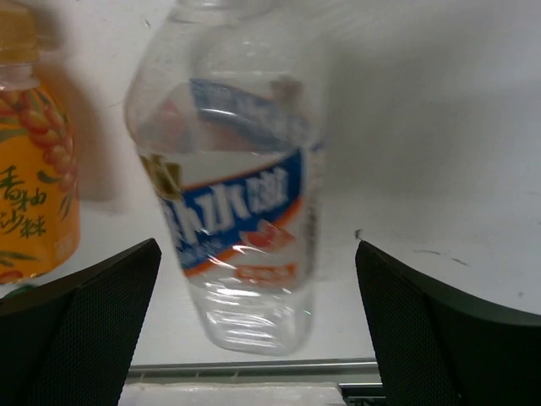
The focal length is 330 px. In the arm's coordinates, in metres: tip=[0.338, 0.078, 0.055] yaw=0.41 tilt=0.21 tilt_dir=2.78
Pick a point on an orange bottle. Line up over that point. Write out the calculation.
Orange bottle: at (40, 227)
Going straight down, the gripper lands at: (271, 185)
Gap right in the picture ≈ -0.096 m
Gap up in the picture ≈ 0.008 m (measured parallel to the ground, though from here the point appears below the landing spot)
Picture right, in the arm's axes = (cos(yaw), sin(yaw)) = (cos(0.41), sin(0.41)) = (0.917, 0.399)
Picture up, in the arm's axes = (-sin(yaw), cos(yaw)) = (-0.399, 0.917)
Move = gap right × picture right + gap up × picture up = -0.096 × (0.917, 0.399) + 0.008 × (-0.399, 0.917) = (-0.091, -0.031) m
Target = tip + move = (0.338, 0.078) + (-0.091, -0.031) = (0.247, 0.047) m
Distance to move = √((-0.091)² + (-0.031)²) = 0.096 m
Already lined up (within 0.02 m)? 0.096 ≥ 0.02, so no
